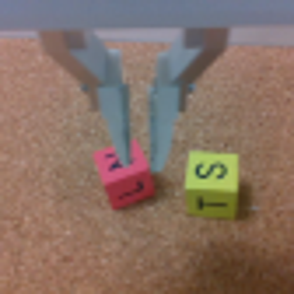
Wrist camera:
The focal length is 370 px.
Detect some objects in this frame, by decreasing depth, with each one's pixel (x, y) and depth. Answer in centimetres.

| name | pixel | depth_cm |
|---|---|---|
| red letter cube | [131, 183] | 26.6 |
| yellow letter cube | [211, 180] | 25.0 |

